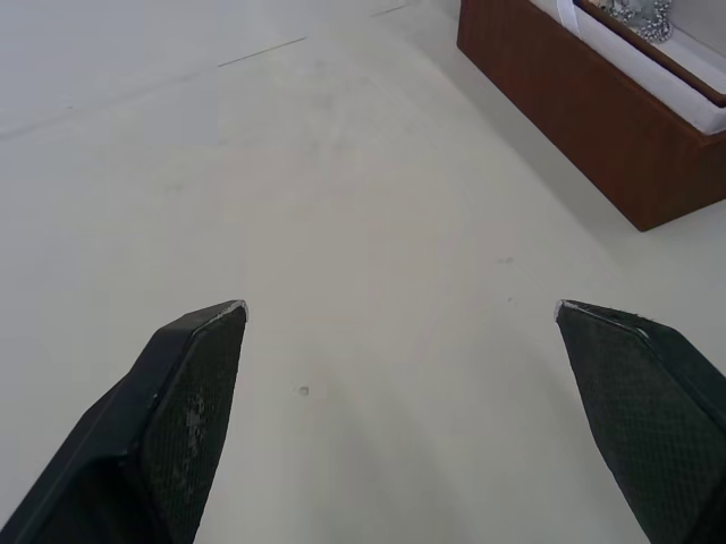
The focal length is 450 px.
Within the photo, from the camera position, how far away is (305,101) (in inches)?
10.30

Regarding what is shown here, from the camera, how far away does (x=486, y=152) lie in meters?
0.228

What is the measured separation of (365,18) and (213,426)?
307mm

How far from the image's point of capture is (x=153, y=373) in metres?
0.065

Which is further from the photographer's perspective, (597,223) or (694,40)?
(694,40)

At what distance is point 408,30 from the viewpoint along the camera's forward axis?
296mm

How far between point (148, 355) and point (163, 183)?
0.612 feet

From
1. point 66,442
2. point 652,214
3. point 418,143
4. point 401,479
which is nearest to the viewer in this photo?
point 66,442

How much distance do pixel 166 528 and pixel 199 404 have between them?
0.058 feet

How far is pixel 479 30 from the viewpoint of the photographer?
0.830ft

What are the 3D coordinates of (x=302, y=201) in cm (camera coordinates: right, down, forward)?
(-2.9, -3.3, 21.7)

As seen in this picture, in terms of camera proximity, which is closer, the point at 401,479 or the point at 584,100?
the point at 401,479

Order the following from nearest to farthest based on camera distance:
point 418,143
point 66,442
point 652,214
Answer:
point 66,442, point 652,214, point 418,143

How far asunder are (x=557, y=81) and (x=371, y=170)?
9.8 centimetres

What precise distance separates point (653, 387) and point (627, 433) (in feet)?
0.037

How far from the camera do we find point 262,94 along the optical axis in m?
0.268

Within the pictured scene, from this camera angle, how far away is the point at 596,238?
19.4 cm

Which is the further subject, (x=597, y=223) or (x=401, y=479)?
(x=597, y=223)

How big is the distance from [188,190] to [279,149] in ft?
0.170

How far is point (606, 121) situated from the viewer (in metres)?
0.192

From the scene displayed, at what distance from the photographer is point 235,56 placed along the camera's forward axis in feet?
0.968

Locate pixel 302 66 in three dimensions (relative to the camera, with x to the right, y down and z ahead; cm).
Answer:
(-3.7, -12.8, 28.2)

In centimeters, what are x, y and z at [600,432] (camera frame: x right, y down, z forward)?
(4.5, 3.0, 8.3)
